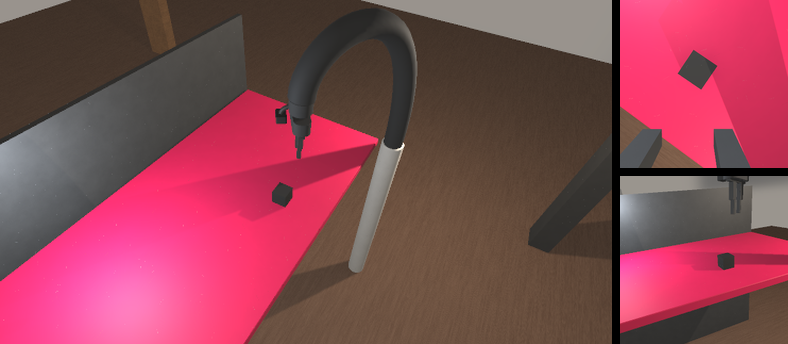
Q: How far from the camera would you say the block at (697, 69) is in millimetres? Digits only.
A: 271
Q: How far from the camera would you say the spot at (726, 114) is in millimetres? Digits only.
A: 331
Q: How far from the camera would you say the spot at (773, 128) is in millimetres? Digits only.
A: 332
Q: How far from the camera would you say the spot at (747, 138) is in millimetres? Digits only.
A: 336
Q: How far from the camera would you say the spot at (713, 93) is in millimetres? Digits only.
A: 327
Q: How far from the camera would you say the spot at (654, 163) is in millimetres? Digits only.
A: 1363
